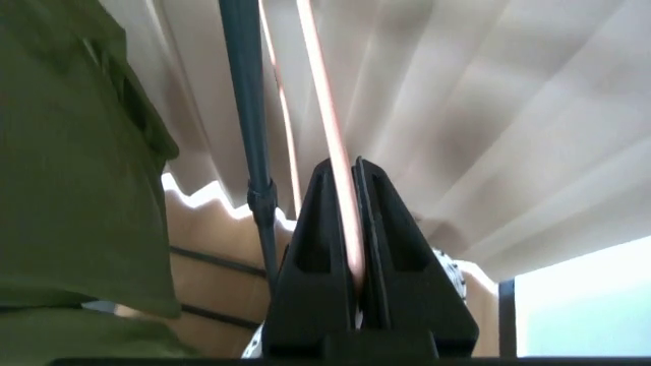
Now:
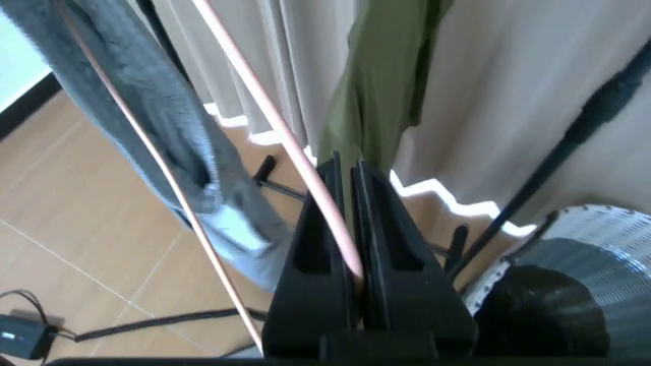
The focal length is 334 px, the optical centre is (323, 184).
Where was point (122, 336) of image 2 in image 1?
out of view
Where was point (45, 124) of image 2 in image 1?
out of view
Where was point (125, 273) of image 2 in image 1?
out of view
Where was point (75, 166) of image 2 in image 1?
out of view
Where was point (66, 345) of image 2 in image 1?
out of view
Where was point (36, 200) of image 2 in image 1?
out of view
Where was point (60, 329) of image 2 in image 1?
out of view
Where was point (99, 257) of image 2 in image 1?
out of view
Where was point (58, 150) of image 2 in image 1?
out of view
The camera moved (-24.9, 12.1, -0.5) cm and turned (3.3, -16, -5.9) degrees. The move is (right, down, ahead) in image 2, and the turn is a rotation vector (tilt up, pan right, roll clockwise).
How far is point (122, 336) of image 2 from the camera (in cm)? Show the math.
Match in image 1: out of view, so can't triangulate
Depth ≈ 102.7 cm
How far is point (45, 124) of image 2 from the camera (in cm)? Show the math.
Match in image 1: out of view, so can't triangulate
Depth ≈ 145.9 cm
